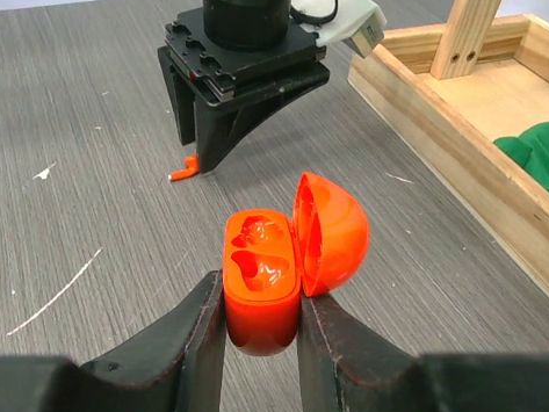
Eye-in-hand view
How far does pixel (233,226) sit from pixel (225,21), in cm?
18.2 cm

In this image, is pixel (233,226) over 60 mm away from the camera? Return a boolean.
true

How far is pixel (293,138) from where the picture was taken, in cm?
41.8 cm

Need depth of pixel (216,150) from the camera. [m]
0.345 m

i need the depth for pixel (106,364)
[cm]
7.3 cm

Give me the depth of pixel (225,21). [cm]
27.8 cm

